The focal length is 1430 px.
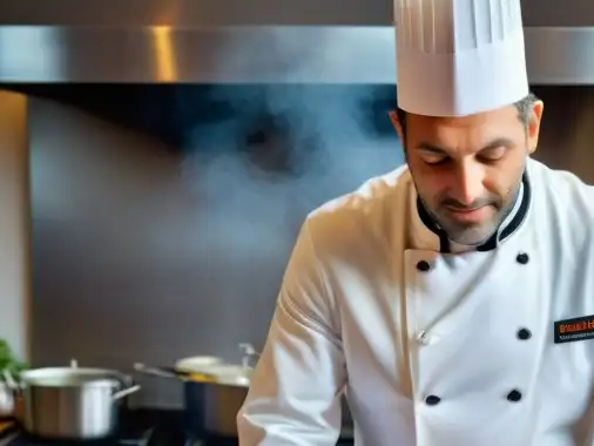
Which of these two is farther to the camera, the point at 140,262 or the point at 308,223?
the point at 140,262

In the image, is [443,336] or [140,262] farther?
[140,262]

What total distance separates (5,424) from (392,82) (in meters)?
1.36

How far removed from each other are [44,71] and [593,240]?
146 cm

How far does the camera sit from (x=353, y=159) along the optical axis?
12.4ft

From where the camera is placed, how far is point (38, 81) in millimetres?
3267

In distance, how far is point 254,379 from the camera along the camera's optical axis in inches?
93.4

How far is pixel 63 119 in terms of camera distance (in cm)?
383

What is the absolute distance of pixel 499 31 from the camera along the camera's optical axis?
6.72 ft

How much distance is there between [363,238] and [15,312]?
5.82 feet

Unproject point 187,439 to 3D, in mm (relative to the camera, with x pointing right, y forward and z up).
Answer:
(-266, 3460, -525)

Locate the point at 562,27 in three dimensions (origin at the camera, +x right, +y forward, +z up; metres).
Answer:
(0.59, 3.15, 0.43)

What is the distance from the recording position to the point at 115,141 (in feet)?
12.6

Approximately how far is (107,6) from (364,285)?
127cm

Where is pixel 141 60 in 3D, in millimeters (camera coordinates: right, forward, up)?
(-346, 3245, 363)

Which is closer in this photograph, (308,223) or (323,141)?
(308,223)

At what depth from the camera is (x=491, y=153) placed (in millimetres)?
1955

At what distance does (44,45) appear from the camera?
325 centimetres

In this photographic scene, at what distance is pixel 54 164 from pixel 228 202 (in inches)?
18.4

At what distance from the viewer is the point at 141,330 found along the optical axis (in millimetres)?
3850

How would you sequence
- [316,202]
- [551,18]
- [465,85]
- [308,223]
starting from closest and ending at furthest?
[465,85] → [308,223] → [551,18] → [316,202]

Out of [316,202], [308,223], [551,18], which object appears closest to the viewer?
[308,223]

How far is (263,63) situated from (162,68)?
228mm
